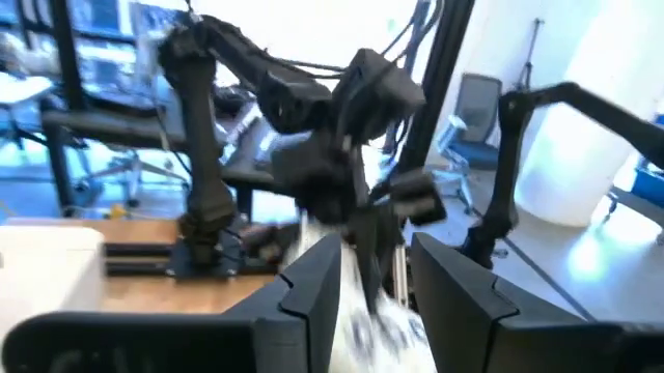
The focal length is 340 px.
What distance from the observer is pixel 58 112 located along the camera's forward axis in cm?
84.4

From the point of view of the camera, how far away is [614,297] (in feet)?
7.084

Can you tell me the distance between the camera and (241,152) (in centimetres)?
97.6

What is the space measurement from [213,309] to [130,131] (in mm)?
527

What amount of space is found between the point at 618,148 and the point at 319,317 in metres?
3.343

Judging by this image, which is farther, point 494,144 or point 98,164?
point 494,144

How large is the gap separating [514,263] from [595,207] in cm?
121.0

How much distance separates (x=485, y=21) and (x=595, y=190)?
5.584 feet

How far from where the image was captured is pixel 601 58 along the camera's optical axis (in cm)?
244.7

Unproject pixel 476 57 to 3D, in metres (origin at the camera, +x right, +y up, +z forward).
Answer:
(1.276, 1.196, 3.007)

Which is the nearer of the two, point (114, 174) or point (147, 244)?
point (147, 244)

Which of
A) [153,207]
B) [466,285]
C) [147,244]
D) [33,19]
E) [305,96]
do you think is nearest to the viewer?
[466,285]

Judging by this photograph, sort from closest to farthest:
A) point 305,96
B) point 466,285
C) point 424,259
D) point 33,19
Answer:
point 466,285, point 424,259, point 305,96, point 33,19

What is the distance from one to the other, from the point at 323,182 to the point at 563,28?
3.608 m

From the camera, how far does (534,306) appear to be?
0.199 ft

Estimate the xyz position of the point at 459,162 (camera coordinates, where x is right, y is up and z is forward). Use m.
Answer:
(1.058, 0.238, 2.861)

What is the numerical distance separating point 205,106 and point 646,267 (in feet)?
11.193

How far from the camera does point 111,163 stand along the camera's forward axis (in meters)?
2.440

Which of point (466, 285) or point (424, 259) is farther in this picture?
point (424, 259)

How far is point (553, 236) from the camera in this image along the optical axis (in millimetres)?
2765

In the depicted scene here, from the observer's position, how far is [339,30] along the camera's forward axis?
3.058 m

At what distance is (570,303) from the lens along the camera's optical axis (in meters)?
2.027

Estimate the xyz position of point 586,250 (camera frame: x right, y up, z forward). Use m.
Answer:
(2.020, -0.484, 2.667)
